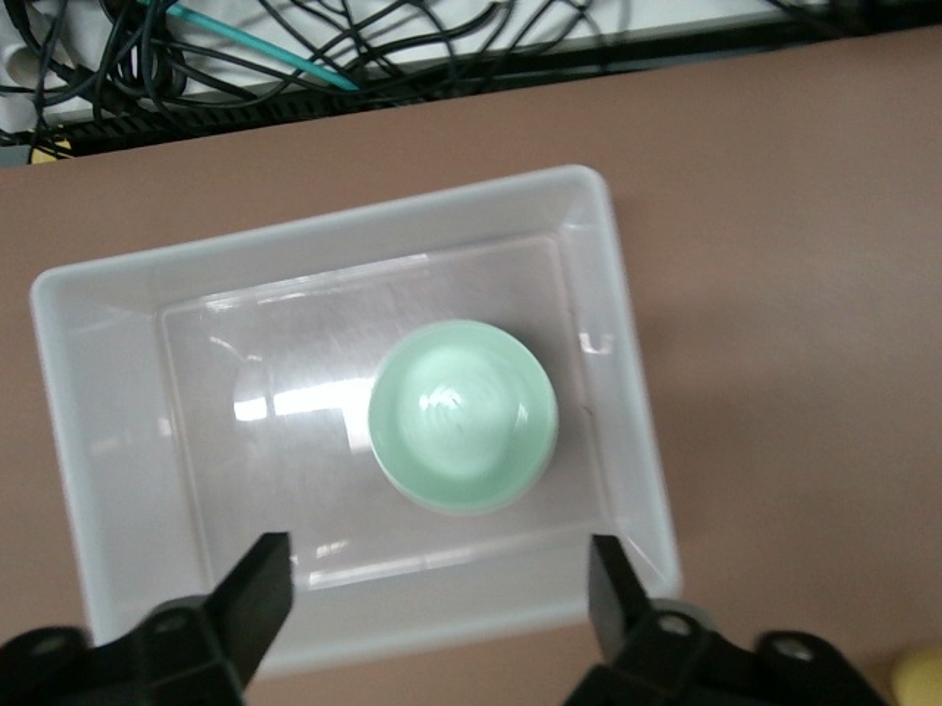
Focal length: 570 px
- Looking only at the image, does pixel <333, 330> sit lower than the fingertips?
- No.
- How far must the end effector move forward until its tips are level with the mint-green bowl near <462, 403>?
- 9.6 inches.
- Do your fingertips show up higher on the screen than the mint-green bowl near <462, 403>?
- No.
